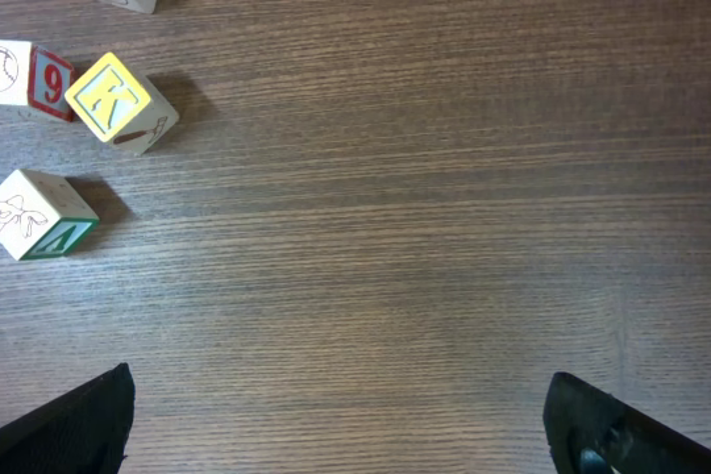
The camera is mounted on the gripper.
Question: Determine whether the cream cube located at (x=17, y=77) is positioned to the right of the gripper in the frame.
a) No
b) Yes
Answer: a) No

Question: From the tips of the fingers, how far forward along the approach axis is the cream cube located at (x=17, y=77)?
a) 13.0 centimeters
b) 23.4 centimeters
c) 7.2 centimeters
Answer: a) 13.0 centimeters

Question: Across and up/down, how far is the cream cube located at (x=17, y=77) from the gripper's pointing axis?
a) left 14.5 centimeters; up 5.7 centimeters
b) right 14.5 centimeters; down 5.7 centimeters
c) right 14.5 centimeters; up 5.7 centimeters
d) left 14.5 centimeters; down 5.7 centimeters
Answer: a) left 14.5 centimeters; up 5.7 centimeters

